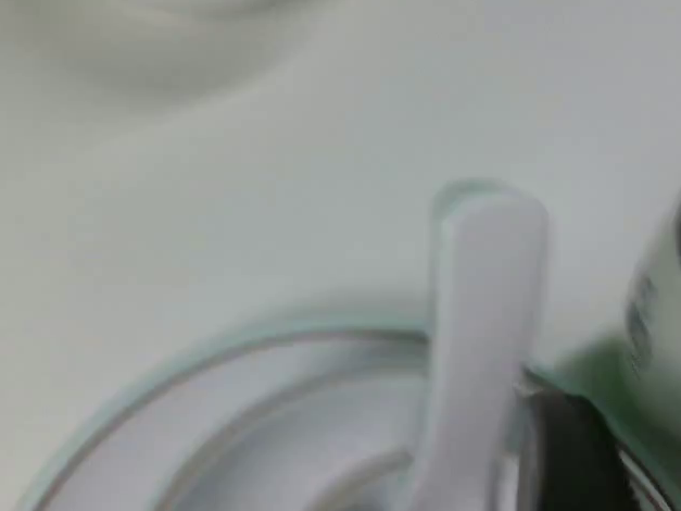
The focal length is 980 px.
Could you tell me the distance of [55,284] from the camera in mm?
273

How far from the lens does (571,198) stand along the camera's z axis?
315 millimetres

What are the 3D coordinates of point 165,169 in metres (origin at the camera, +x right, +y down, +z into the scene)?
(-0.053, -0.026, 0.298)

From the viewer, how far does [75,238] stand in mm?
281

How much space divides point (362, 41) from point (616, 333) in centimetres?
13.1

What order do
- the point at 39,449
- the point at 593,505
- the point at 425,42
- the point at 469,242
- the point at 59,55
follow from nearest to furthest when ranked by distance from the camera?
the point at 593,505, the point at 469,242, the point at 39,449, the point at 59,55, the point at 425,42

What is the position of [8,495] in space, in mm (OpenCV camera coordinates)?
(-81, 58, 244)

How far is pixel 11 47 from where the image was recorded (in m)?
0.315

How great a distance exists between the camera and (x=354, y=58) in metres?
0.333

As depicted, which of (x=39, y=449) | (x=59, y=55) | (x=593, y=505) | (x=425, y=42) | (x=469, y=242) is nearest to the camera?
(x=593, y=505)

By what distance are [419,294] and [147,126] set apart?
0.100 meters

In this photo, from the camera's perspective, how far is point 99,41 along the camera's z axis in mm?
321

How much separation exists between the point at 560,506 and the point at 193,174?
0.717 feet

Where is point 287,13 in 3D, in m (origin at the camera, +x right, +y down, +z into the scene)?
(-0.019, -0.085, 0.340)

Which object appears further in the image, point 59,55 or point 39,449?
point 59,55

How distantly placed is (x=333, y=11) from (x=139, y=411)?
163mm

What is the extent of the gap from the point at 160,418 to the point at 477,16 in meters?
0.189

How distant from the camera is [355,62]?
33.2 centimetres

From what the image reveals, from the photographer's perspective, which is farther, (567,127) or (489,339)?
(567,127)

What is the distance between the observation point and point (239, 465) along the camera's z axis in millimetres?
239

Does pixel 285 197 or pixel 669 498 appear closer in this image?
pixel 669 498

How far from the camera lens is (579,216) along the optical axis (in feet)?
1.022
